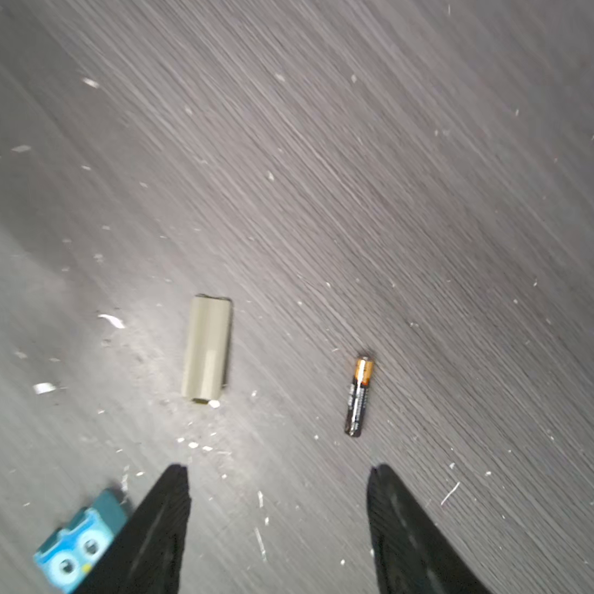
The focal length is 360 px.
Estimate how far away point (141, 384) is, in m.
0.22
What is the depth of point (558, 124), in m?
0.20
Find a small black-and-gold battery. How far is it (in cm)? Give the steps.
Location: (358, 397)
Edge pixels: (350, 436), (367, 354)
Span in the image = √((367 − 350)² + (436 − 354)²) = 84 px
Actual span ≈ 4.8 cm
Depth = focal length × actual span ÷ span in the image = 360 × 4.8 ÷ 84 = 20.6 cm
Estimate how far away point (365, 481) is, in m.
0.22
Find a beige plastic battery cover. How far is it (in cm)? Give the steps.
Location: (204, 351)
Edge pixels: (186, 347), (229, 351)
Span in the image = √((229 − 186)² + (351 − 347)²) = 43 px
Actual span ≈ 2.6 cm
Depth = focal length × actual span ÷ span in the image = 360 × 2.6 ÷ 43 = 21.8 cm
